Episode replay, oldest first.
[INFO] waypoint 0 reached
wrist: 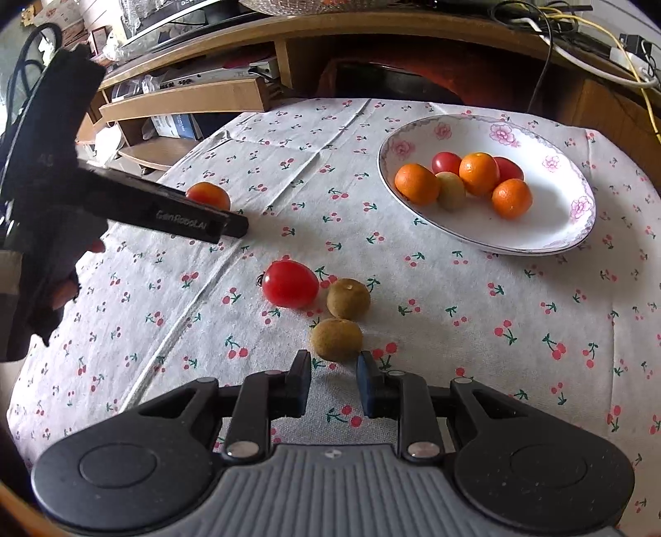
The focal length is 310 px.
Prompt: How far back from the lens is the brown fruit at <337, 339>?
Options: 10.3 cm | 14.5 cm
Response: 14.5 cm

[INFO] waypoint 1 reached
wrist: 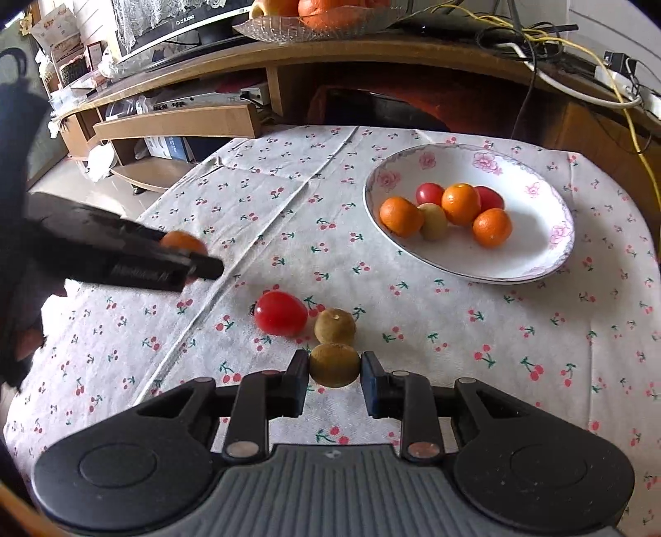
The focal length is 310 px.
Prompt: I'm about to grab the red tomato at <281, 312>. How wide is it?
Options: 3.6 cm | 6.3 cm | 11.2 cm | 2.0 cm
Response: 3.6 cm

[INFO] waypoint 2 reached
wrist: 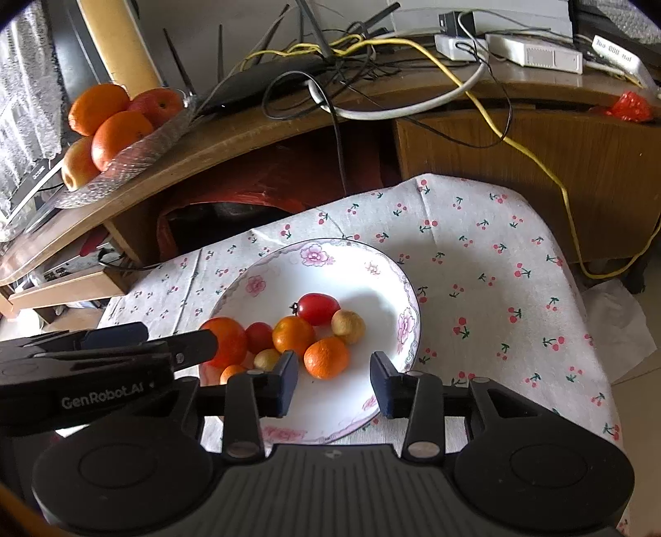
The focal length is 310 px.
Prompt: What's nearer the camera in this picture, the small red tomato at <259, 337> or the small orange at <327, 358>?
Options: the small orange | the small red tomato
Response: the small orange

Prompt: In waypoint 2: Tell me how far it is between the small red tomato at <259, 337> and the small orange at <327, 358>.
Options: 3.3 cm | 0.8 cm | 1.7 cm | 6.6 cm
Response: 6.6 cm

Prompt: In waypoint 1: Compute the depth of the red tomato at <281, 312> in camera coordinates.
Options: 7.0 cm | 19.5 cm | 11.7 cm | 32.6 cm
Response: 19.5 cm

